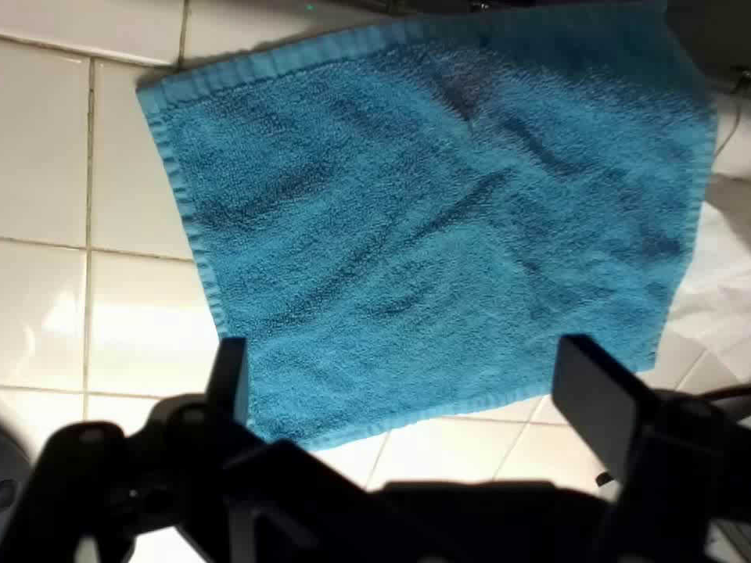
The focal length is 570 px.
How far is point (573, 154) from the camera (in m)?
0.33
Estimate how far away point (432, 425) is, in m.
0.44
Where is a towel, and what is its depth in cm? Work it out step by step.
Pixel: (439, 169)
Opposite edges: (199, 272), (712, 148)
Apparent size = sqrt((712 - 199)^2 + (272 - 148)^2) = 528 px
Real size ≈ 30.6 cm
Depth = focal length * real size / apparent size = 570 * 30.6 / 528 = 33.0 cm
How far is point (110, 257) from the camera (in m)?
0.33
